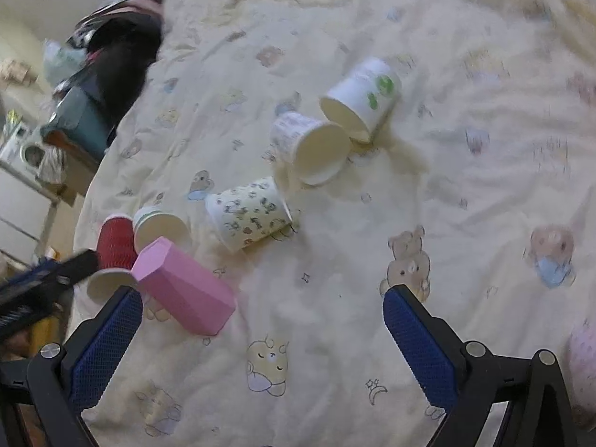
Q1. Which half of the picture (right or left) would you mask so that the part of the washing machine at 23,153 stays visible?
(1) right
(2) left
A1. 1

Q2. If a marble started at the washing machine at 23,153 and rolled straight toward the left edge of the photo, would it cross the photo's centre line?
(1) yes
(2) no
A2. 2

